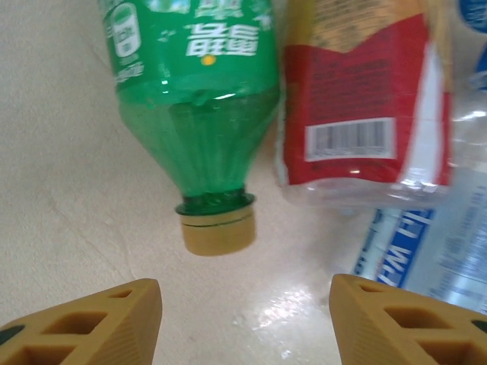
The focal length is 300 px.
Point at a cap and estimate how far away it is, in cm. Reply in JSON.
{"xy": [218, 235], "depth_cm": 10.8}
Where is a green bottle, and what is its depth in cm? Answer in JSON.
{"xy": [195, 61], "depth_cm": 8.4}
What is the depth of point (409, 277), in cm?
11.7
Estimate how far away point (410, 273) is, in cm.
11.7
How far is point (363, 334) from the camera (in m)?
0.069
